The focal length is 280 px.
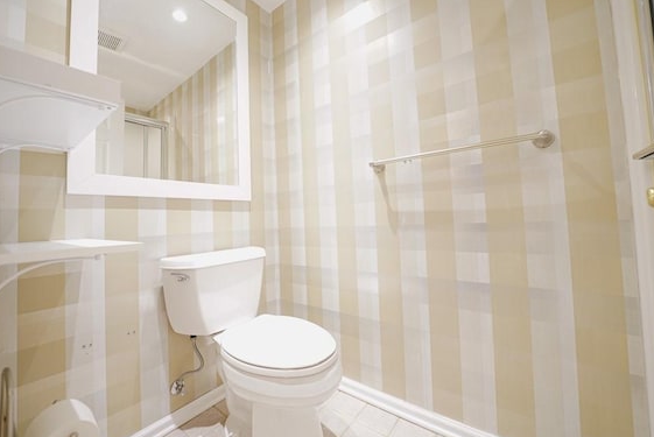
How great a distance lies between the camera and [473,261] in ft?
3.44

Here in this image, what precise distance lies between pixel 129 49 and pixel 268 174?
2.73ft

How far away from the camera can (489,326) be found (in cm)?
103

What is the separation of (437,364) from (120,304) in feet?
4.07

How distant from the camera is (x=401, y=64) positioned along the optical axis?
1188mm

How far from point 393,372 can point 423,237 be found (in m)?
0.62

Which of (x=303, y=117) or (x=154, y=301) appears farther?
(x=303, y=117)

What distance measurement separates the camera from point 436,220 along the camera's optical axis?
1.12 m

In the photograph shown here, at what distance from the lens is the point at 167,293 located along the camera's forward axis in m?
1.10

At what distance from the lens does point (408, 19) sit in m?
1.16

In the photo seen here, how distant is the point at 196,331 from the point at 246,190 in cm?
71

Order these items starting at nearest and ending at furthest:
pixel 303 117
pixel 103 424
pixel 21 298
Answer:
pixel 21 298 < pixel 103 424 < pixel 303 117

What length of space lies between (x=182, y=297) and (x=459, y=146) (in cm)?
121

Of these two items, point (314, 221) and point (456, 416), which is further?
point (314, 221)

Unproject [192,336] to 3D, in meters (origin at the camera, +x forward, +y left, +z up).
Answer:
(1.20, 0.58, -0.50)

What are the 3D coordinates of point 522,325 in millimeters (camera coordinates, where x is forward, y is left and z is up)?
(974, -668, -365)

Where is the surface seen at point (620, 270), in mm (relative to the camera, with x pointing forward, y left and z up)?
(830, -854, -151)

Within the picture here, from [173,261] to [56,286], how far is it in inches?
13.2

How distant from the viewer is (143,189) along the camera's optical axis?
109 centimetres

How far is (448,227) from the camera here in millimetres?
1095

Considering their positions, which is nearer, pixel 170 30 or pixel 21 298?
pixel 21 298

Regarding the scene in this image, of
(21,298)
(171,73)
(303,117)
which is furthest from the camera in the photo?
(303,117)

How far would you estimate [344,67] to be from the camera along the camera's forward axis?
136cm
